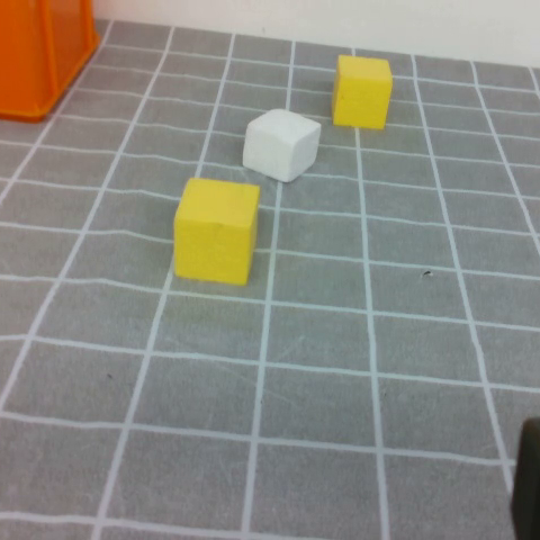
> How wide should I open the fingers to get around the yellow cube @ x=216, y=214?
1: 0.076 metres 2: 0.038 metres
2: 0.038 metres
